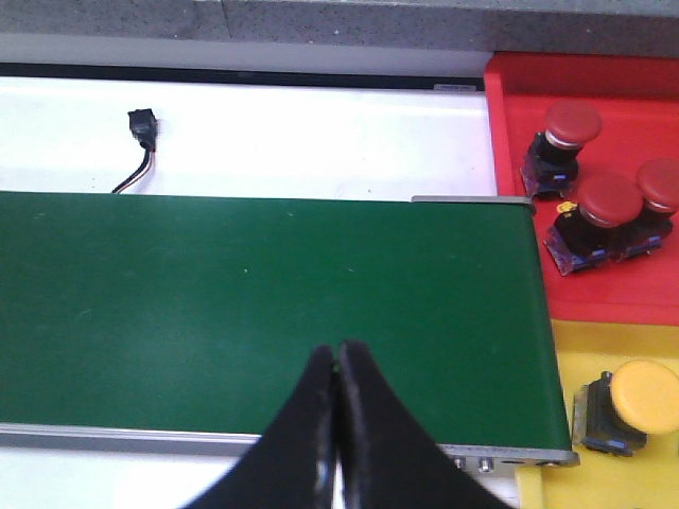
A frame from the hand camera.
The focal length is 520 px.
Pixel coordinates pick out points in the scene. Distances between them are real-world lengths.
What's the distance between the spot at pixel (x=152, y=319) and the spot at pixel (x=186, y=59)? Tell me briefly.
Around 28.5 centimeters.

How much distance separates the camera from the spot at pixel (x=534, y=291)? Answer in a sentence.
It's about 30.6 centimeters away.

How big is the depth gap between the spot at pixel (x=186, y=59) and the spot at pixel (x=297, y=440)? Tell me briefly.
About 41.1 centimeters.

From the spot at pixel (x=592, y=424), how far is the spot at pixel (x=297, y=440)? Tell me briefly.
About 28.3 centimeters.

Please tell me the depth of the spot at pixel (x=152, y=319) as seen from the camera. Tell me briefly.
30.1 centimeters from the camera.

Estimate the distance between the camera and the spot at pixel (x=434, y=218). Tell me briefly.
About 33.0 centimeters.

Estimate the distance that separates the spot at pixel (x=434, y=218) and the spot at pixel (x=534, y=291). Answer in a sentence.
It's about 7.3 centimeters.

